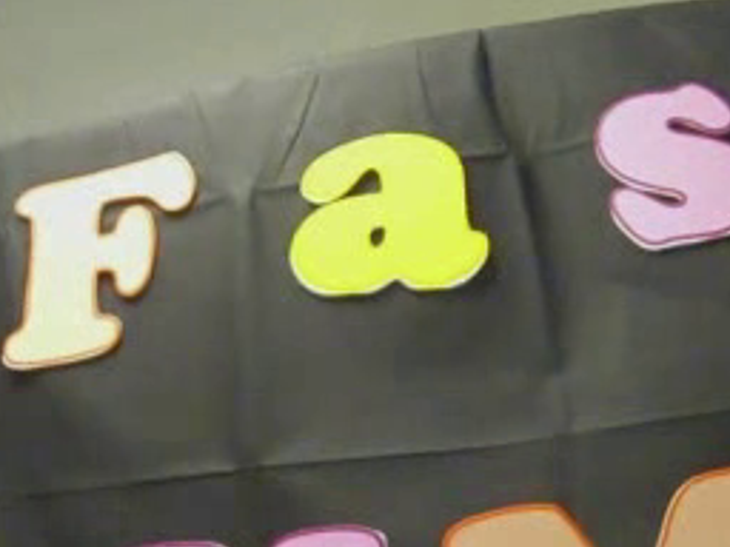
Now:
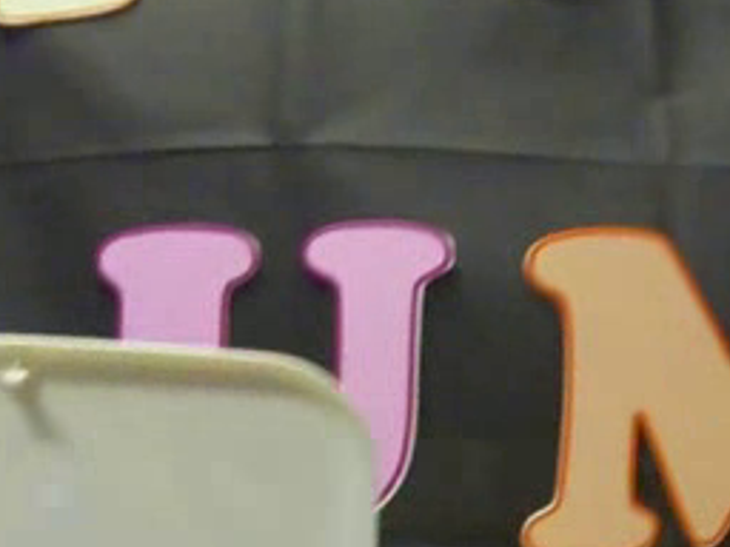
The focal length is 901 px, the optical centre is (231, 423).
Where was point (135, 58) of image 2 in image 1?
[121, 396]
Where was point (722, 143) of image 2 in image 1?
[609, 405]
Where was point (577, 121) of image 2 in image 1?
[482, 407]
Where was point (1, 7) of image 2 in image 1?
[9, 353]
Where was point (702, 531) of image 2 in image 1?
out of view
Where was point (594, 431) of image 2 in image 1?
out of view
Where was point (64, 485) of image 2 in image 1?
out of view
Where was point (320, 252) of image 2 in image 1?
out of view
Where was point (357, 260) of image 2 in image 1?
out of view
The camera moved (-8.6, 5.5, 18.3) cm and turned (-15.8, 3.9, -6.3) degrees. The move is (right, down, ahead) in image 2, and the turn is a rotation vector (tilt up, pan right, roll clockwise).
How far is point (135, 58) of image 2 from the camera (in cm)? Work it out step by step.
In image 1: (121, 396)
Lens distortion: too large to triangulate
Depth by eye: about 81.2 cm
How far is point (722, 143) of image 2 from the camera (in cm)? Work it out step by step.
In image 1: (609, 405)
Lens distortion: too large to triangulate
Depth by eye: about 65.8 cm
